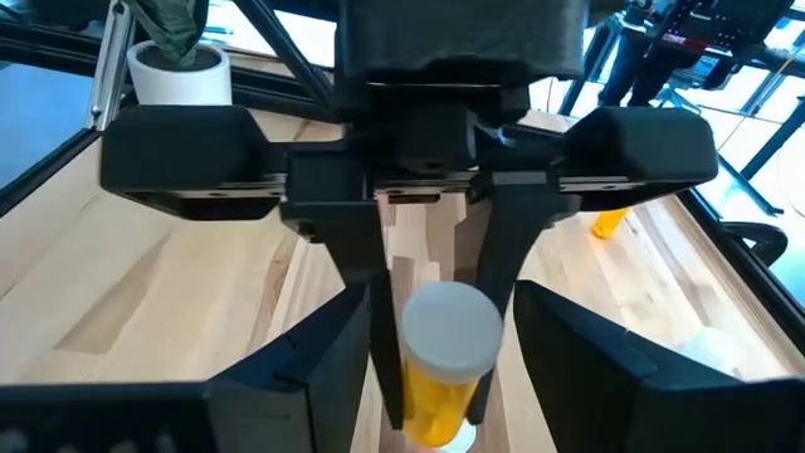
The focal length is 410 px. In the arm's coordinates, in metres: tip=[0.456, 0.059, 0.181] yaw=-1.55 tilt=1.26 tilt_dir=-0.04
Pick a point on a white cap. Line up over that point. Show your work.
White cap: at (448, 325)
Spot straight below the gripper: (446, 307)
Offset right in the picture ≈ 0.001 m
Offset up in the picture ≈ -0.005 m
Picture right, in the arm's axes = (cos(yaw), sin(yaw)) = (cos(-1.55), sin(-1.55)) = (0.021, -1.000)
Picture up, in the arm's axes = (-sin(yaw), cos(yaw)) = (1.000, 0.021)
Move = offset right * picture right + offset up * picture up = 0.001 * (0.021, -1.000) + (-0.005) * (1.000, 0.021) = (-0.005, -0.001) m
New position = tip + move = (0.456, 0.059) + (-0.005, -0.001) = (0.451, 0.058) m
Distance to move = sqrt((-0.005)^2 + (-0.001)^2) = 0.005 m
Already lined up (within 0.02 m)? 0.005 < 0.02, so yes
